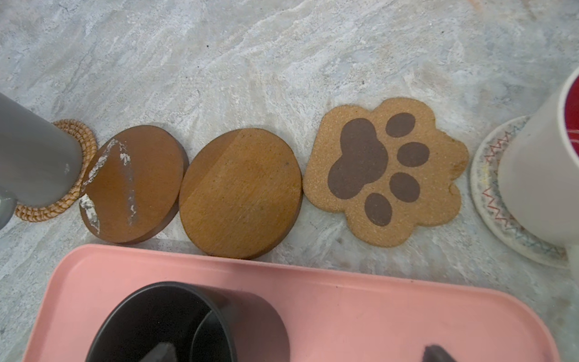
Need depth of the surface at 360,124 from the camera.
259 mm.
depth from camera for the paw-print coaster near 386,171
240 mm.
As seen in the photo, which lies farther from the camera: the rattan coaster near 90,146 or the white coaster near 489,183?
The rattan coaster.
If I'm looking through this camera, how far away is the surface at 322,144?
261 mm.
I'm trying to tell which is farther from the camera, the surface at 484,226 or the surface at 198,141.
The surface at 198,141.
how far is the rattan coaster near 90,146 from the surface at 360,124 in real life
274 mm.
what is distance of the surface at 69,355 to the camera
257 mm.
What's the as-the-crow-flies distance from the paw-print coaster near 386,171 to the surface at 297,114?
96 mm.
